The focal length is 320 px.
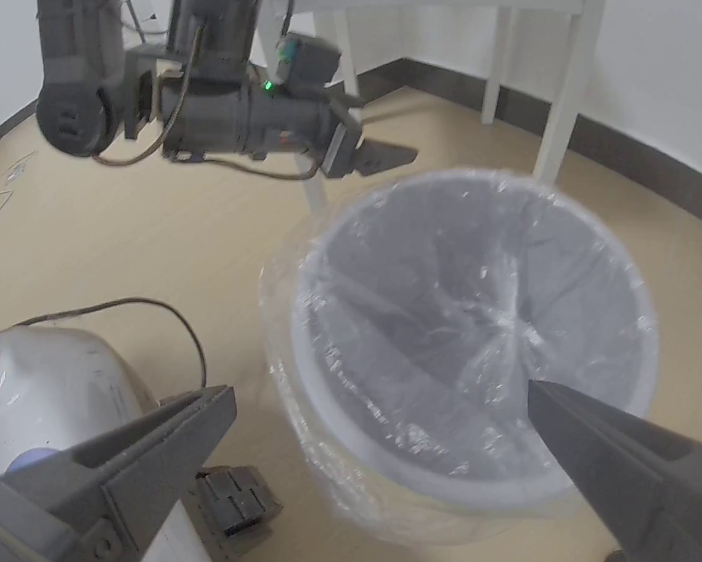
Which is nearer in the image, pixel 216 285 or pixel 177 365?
pixel 177 365

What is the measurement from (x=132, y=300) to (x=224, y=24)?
20.86 inches

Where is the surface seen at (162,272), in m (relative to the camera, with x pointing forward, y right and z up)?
(0.555, -0.353, 0.006)

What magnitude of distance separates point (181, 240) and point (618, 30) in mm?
927

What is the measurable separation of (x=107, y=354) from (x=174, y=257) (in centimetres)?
39.4

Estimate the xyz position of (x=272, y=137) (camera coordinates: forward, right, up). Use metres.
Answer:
(0.213, -0.058, 0.102)

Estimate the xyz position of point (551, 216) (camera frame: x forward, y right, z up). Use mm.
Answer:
(217, 157, 46)

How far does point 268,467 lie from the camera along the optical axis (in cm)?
35.7

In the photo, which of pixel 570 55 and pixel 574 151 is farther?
pixel 574 151

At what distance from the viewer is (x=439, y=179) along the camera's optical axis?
0.781 ft

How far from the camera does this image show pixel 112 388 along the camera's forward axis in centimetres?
20.1

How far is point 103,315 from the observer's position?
0.520 m

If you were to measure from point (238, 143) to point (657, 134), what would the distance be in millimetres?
715

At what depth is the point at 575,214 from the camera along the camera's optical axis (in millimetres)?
201

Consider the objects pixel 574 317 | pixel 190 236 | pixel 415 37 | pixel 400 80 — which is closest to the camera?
pixel 574 317

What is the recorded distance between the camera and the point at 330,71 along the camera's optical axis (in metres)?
0.205

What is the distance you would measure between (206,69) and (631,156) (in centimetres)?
74.4

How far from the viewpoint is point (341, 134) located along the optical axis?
219mm

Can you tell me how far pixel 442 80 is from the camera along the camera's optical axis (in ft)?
2.349

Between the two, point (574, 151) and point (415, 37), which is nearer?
point (574, 151)

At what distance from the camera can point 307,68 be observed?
0.198m

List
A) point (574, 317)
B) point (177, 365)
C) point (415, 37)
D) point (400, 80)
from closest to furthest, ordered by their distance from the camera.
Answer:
point (574, 317) → point (177, 365) → point (415, 37) → point (400, 80)

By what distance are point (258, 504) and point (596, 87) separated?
0.828 meters
